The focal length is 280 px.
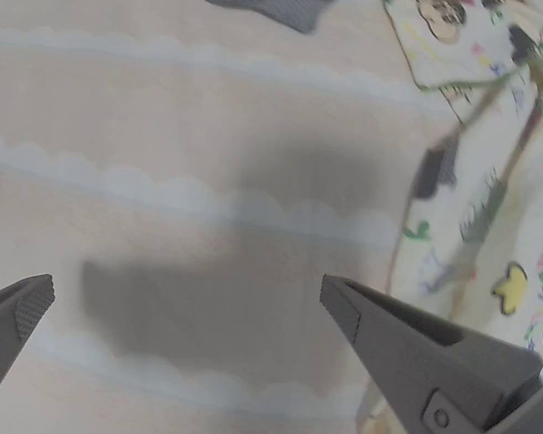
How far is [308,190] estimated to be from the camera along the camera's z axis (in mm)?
133

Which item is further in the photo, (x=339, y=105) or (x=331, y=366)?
(x=339, y=105)

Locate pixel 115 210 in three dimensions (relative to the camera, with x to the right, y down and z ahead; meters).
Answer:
(-0.067, 0.000, 0.112)

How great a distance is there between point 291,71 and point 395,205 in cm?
8.6

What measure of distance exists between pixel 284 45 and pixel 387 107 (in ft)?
0.217

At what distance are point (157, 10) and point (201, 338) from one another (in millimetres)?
176

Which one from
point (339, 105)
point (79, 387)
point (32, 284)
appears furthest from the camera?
point (339, 105)

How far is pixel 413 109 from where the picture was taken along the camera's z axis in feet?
0.498

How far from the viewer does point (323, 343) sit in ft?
0.405

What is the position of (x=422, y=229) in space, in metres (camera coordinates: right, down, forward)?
(0.074, 0.009, 0.140)

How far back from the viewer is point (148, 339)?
10.8cm

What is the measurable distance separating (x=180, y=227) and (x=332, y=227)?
0.218ft

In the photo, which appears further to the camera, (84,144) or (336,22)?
(336,22)

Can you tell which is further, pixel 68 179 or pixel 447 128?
pixel 447 128

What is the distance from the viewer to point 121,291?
0.355ft

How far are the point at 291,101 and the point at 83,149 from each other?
107mm

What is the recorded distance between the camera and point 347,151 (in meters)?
0.140

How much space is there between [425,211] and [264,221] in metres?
0.081

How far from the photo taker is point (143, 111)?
0.121 metres

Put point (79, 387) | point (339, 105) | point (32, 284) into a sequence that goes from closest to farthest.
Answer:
point (32, 284) → point (79, 387) → point (339, 105)

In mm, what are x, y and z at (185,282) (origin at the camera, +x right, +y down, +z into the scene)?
(-34, 28, 115)

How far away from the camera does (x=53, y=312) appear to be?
3.94 inches

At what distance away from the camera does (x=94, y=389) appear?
0.328ft
